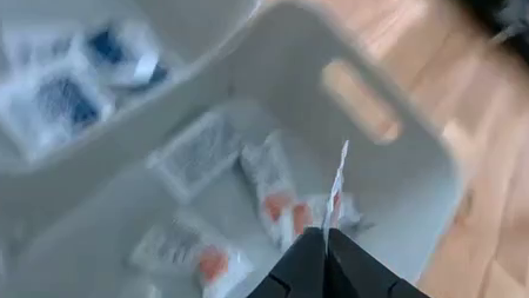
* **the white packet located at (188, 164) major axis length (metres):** 0.05
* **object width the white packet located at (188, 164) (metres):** 0.03
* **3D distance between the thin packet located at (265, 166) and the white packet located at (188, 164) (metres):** 0.05
